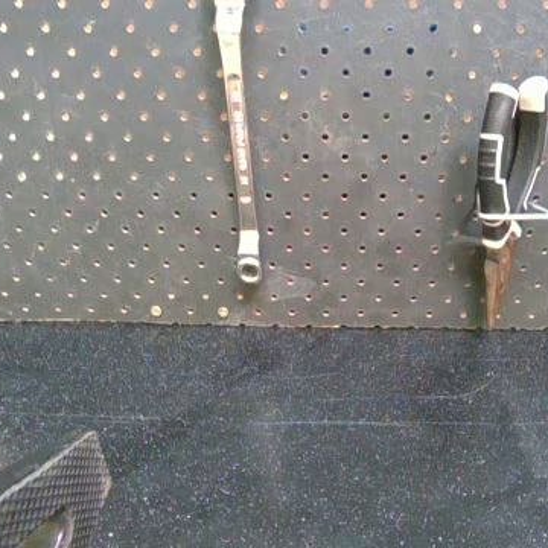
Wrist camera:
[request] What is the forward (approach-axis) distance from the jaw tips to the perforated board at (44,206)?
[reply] About 0.248 m
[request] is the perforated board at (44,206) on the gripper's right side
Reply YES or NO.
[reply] NO
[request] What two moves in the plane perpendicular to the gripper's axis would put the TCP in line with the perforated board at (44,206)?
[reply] Left by 0.218 m, down by 0.037 m
